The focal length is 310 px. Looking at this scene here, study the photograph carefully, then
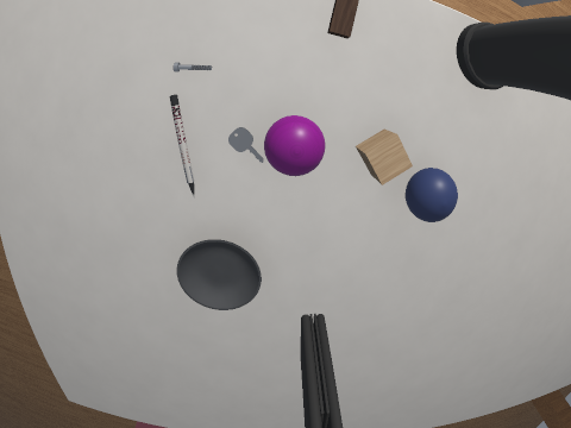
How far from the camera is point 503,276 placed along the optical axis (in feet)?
1.484

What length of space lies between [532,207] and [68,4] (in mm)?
749

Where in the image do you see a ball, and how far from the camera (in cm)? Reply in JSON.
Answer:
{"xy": [294, 145], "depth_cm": 28.8}

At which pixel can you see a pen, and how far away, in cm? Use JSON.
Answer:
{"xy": [182, 142], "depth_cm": 33.4}

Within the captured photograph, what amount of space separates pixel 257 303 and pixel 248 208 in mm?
151

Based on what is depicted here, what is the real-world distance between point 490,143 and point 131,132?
0.475m

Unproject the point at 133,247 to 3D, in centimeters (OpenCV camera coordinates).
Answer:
(-21.3, 4.8, 39.5)

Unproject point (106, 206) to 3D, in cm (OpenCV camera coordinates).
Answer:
(-24.2, -1.0, 36.9)

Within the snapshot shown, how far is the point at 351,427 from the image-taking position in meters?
0.614

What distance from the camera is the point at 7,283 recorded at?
1308 mm

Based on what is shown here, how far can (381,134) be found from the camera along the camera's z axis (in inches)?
13.23

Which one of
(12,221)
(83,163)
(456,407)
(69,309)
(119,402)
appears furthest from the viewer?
(456,407)

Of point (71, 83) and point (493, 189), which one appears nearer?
point (71, 83)

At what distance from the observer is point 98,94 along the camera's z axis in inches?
12.26

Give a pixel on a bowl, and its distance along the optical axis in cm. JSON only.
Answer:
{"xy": [219, 275], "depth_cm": 41.2}

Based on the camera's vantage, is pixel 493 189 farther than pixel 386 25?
Yes

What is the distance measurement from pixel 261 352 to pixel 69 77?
1.653ft

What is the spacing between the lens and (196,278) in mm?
410

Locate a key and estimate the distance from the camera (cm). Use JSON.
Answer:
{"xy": [243, 142], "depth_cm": 34.4}

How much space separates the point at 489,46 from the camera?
0.816 ft

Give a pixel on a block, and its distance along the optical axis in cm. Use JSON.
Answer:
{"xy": [343, 18], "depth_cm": 28.3}

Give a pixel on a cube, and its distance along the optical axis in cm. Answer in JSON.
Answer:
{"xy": [384, 156], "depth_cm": 31.8}

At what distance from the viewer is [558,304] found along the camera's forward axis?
20.06 inches
